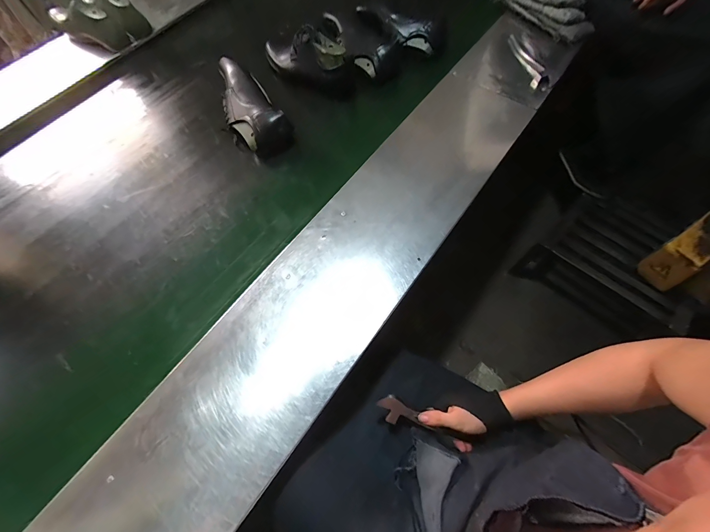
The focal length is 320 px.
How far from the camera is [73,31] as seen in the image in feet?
2.75

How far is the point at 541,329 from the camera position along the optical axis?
128.9 cm

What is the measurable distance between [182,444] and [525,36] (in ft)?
3.61

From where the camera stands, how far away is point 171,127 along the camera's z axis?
76.1 centimetres

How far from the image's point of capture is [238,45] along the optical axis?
1.08 metres

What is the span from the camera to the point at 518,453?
1.477ft

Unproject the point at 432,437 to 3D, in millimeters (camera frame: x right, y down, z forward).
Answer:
(127, 280, 517)

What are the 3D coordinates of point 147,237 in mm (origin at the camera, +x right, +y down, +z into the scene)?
(-410, -57, 622)

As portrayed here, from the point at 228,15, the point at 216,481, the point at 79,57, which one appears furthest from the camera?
the point at 228,15

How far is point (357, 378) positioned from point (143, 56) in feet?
3.45

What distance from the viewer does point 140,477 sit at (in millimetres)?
430

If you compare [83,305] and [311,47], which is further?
[311,47]

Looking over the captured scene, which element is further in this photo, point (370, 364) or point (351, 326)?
point (370, 364)

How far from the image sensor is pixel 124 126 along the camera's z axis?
773 millimetres

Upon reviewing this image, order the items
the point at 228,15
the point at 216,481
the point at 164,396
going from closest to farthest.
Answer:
the point at 216,481 → the point at 164,396 → the point at 228,15

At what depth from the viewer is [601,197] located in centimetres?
119.6

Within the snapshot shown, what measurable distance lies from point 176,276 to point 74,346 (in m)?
0.20

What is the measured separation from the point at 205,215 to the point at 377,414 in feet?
1.69

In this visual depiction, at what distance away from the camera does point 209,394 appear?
18.48 inches

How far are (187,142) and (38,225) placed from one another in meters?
0.35

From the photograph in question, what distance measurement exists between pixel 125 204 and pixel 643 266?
1.44 metres

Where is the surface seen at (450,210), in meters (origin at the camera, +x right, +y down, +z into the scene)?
(0.176, -0.102, 0.578)

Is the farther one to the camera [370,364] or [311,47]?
[311,47]
